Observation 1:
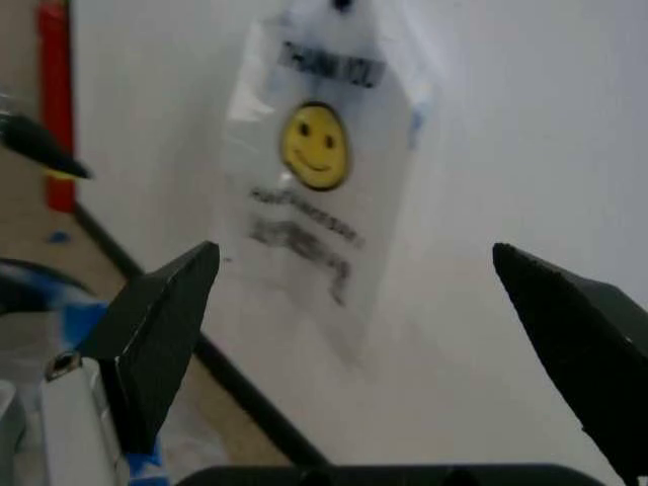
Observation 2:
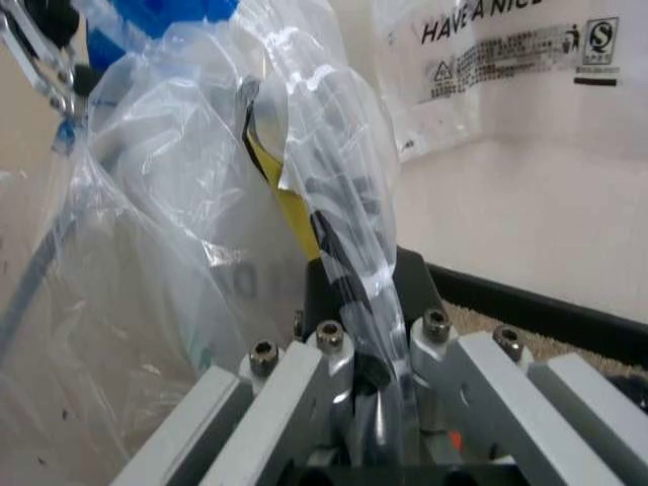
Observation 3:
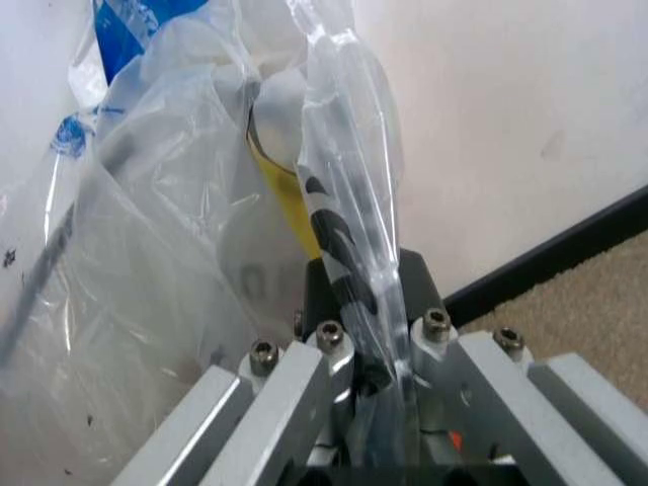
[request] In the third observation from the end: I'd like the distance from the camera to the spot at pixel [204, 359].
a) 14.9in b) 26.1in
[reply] b
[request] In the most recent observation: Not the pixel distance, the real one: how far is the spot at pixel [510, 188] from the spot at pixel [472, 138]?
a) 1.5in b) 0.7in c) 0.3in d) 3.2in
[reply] d
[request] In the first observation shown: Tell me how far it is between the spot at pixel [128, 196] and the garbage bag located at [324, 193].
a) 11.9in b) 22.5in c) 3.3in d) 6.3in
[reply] b
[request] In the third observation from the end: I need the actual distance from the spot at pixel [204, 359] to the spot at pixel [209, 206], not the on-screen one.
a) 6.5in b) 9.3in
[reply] b
